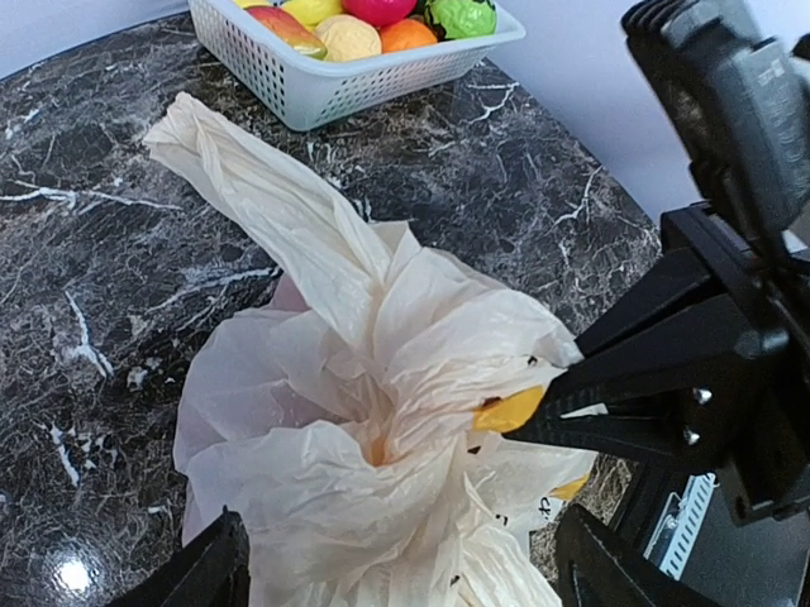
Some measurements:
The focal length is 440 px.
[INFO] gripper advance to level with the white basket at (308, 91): 0.281 metres
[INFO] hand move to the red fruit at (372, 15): 0.026 metres to the left, 0.200 metres up, 0.381 metres forward
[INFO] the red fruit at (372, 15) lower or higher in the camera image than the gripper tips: higher
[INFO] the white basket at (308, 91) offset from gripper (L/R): 0.070 metres to the left
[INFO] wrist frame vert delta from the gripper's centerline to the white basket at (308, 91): 0.114 metres up
